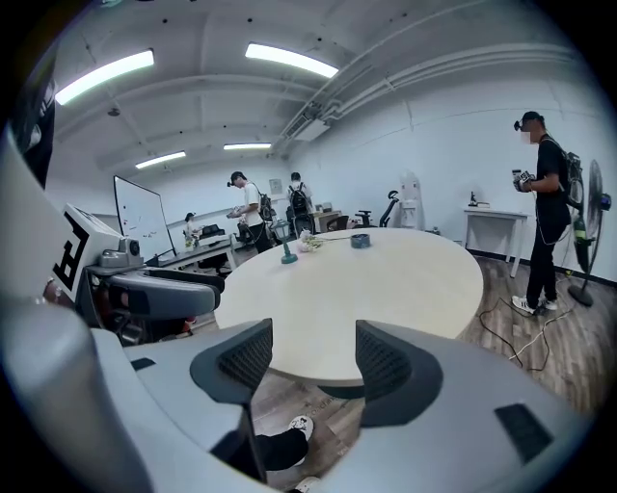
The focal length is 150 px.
**Question:** Find the distance between the surface at (431, 167) and the surface at (383, 133).
**Answer:** approximately 118 cm

**Question:** Tell me whether the surface at (203, 218) is closer to the camera than the surface at (337, 224). (yes/no)
**Answer:** no

**Question:** what depth is the surface at (430, 248) at
**Answer:** approximately 47 cm

**Question:** Now find how far the surface at (373, 257) is from the surface at (410, 164).
**Answer:** approximately 269 cm

